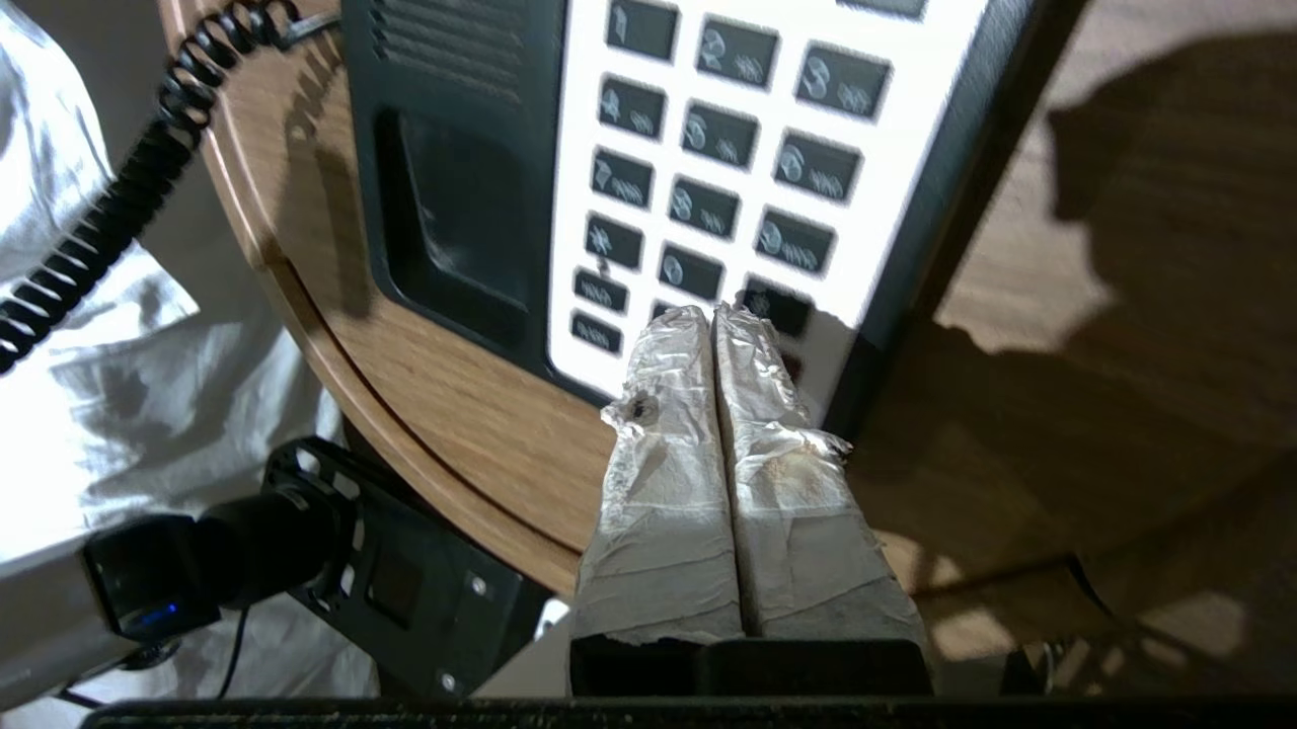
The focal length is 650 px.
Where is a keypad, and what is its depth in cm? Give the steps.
Location: (704, 206)
Edges: (671, 196), (734, 218)
Size in the image = √((734 − 671)² + (218 − 196)²) = 67 px
Physical size ≈ 1.3 cm
Depth = focal length × physical size / size in the image = 650 × 1.3 / 67 = 12.6 cm
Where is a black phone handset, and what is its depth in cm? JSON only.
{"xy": [37, 297], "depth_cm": 20.3}
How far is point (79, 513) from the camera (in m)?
0.571
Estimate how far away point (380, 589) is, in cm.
54.2
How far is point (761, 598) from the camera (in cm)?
7.3
